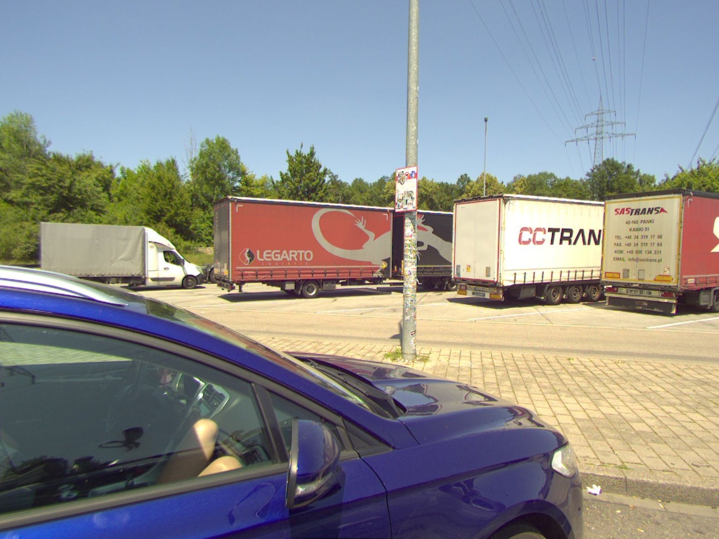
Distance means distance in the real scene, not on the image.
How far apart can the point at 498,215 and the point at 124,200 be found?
3491 centimetres

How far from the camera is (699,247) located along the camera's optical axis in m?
15.3

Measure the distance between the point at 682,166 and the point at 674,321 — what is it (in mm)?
34194

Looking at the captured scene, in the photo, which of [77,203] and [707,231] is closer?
[707,231]

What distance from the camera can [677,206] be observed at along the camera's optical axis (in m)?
14.3

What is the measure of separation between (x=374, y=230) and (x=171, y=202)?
22830mm

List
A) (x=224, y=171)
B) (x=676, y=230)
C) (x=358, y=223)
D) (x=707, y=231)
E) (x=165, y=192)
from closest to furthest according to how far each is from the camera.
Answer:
(x=676, y=230), (x=707, y=231), (x=358, y=223), (x=165, y=192), (x=224, y=171)

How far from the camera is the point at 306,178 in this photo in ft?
142

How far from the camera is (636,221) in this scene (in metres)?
15.4

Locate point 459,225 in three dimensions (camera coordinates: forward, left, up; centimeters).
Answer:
(1762, -393, 167)

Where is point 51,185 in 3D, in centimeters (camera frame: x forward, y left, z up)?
(3501, 2471, 643)

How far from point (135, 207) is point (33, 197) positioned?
7.45 m

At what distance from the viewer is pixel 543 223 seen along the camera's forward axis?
17.1 meters

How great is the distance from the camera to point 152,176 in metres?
37.2

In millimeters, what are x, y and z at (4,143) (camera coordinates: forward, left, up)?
(38614, 31381, 10739)

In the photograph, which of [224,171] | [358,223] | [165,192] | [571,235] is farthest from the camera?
[224,171]

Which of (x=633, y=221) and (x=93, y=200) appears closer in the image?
(x=633, y=221)

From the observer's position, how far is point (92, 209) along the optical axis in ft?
122

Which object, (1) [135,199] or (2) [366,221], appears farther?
(1) [135,199]

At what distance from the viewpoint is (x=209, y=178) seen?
4054cm

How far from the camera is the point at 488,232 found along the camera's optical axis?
16.3 metres

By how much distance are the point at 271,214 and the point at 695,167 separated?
3905cm

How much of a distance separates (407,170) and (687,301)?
17434 millimetres
